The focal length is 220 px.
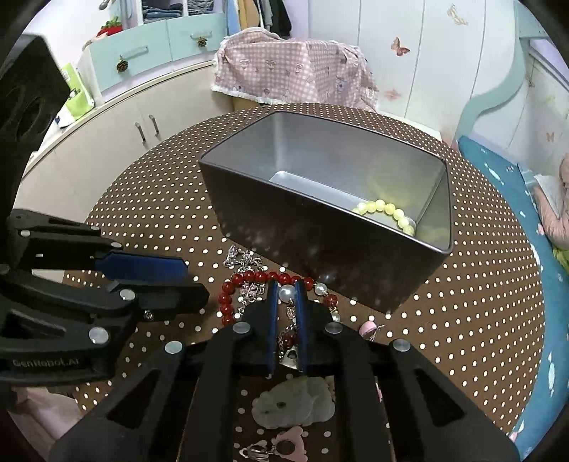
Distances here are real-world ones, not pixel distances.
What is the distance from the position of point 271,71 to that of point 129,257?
96.6 cm

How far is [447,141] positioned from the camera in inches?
43.02

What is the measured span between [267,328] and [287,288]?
0.06 meters

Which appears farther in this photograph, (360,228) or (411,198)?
(411,198)

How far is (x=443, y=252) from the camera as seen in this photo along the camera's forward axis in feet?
0.24

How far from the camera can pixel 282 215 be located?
0.362 ft

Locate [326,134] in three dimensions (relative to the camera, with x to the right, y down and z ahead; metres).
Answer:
(0.034, -0.078, 0.163)

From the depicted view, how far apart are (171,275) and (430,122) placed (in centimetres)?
160.9

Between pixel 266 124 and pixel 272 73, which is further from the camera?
pixel 272 73

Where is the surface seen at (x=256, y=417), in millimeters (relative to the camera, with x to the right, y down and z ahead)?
(-14, 97, 84)

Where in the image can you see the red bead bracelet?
[228, 302]

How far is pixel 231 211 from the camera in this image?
0.449 ft

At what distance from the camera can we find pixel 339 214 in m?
0.09

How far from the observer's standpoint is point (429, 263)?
79mm

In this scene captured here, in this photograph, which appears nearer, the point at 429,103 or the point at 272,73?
the point at 272,73

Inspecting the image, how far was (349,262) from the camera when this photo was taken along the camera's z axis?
108 mm

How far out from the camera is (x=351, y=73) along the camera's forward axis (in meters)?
0.90

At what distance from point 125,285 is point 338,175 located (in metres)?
0.18

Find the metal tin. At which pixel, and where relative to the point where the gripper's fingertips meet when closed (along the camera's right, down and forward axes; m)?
(356, 249), offset (0.033, -0.028, -0.030)
